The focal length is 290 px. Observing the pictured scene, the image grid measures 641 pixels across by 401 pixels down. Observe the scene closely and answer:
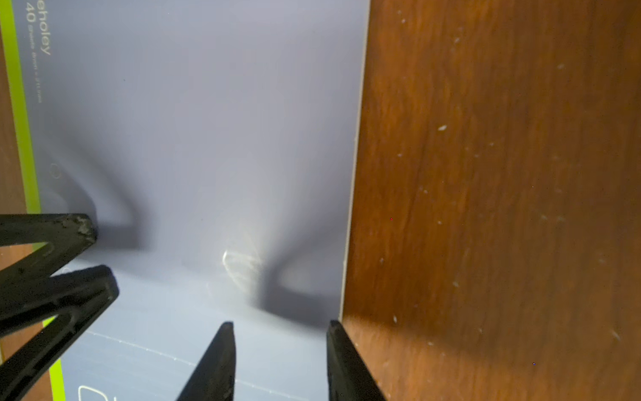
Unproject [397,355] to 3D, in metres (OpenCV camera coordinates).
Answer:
(0.027, 0.051, 0.111)

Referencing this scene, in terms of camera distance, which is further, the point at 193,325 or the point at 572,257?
the point at 193,325

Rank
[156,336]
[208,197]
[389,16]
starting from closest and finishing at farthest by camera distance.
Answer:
1. [389,16]
2. [208,197]
3. [156,336]

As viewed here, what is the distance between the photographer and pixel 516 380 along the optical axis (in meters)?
0.106

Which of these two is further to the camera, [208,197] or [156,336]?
[156,336]

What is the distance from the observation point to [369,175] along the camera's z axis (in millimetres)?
96

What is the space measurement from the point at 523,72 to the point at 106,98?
14.1cm

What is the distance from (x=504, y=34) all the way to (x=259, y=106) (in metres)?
0.073

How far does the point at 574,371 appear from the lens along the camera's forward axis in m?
0.102

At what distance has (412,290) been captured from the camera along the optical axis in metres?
0.104

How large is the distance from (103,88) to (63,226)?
2.17 inches

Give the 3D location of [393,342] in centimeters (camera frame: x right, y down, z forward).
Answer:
(2.5, 4.7, 11.0)

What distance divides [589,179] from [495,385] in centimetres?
6.8

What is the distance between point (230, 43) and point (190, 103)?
2.5cm

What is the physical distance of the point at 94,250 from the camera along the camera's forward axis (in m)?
0.121

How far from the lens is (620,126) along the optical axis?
8.3 centimetres

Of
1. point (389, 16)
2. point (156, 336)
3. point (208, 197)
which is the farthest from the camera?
point (156, 336)

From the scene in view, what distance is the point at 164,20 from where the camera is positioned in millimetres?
91

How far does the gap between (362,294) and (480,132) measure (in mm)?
62

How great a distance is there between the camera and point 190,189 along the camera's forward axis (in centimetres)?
10.6

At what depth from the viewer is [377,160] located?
0.309 feet

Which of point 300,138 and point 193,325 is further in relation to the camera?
point 193,325

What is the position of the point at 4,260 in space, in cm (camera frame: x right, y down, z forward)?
(-16.9, 3.0, 13.6)
